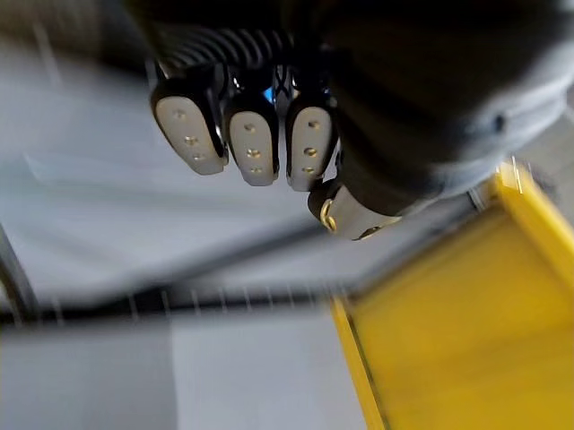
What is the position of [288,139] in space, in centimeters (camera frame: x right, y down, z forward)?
(-0.2, -2.6, 8.3)

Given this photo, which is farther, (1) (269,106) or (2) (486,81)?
(1) (269,106)

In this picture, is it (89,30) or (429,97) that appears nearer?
(429,97)

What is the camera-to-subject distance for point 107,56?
202 mm

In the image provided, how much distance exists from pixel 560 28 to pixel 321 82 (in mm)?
44

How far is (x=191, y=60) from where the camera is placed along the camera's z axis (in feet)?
0.20

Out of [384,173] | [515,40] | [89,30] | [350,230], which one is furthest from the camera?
[89,30]

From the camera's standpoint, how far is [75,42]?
0.18 m

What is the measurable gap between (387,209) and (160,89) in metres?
0.07

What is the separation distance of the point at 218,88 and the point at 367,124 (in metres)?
0.04

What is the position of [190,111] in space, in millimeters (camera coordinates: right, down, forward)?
(-27, -29, 71)

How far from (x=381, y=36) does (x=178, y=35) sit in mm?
39

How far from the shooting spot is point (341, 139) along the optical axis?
6.8 cm

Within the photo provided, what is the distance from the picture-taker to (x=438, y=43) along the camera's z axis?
4.0 cm

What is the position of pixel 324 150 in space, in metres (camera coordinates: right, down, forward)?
(0.009, -0.022, 0.083)

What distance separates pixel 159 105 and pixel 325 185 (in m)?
0.06

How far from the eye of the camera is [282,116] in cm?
7.8

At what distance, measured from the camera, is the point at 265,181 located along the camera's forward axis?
0.10m

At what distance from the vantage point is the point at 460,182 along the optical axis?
6.1 cm

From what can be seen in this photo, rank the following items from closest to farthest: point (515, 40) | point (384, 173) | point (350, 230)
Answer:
point (515, 40), point (384, 173), point (350, 230)

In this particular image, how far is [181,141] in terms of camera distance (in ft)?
0.26

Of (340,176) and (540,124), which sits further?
(340,176)
